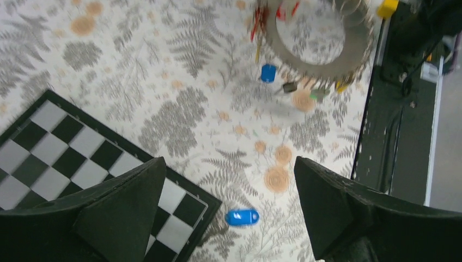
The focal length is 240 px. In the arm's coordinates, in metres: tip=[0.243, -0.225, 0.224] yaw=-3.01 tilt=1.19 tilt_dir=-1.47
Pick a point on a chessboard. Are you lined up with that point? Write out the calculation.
Chessboard: pixel (65, 154)
Where the gripper would land if lowered vertically: (219, 189)
Offset right in the image ≈ -0.221 m
Offset up in the image ≈ 0.044 m
Image right, in the arm's axes = (cos(yaw), sin(yaw)) = (cos(-3.01), sin(-3.01)) = (-0.991, -0.131)
Image up, in the arm's axes = (-sin(yaw), cos(yaw)) = (0.131, -0.991)
Move = offset right × image right + offset up × image up = -0.221 × (-0.991, -0.131) + 0.044 × (0.131, -0.991) = (0.225, -0.015) m
Target = tip + move = (0.243, -0.225) + (0.225, -0.015) = (0.468, -0.240) m
Length of the move = √(0.225² + (-0.015)²) = 0.225 m
Lined up (within 0.02 m)? 0.225 ≥ 0.02, so no
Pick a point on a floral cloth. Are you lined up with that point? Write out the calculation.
Floral cloth: pixel (146, 60)
Where the gripper would land if lowered vertically: (219, 189)
Offset right in the image ≈ -0.131 m
Offset up in the image ≈ 0.216 m
Image right, in the arm's axes = (cos(yaw), sin(yaw)) = (cos(-3.01), sin(-3.01)) = (-0.991, -0.131)
Image up, in the arm's axes = (-sin(yaw), cos(yaw)) = (0.131, -0.991)
Move = offset right × image right + offset up × image up = -0.131 × (-0.991, -0.131) + 0.216 × (0.131, -0.991) = (0.158, -0.197) m
Target = tip + move = (0.243, -0.225) + (0.158, -0.197) = (0.401, -0.422) m
Length of the move = √(0.158² + (-0.197)²) = 0.253 m
Lined up (within 0.02 m)? 0.253 ≥ 0.02, so no
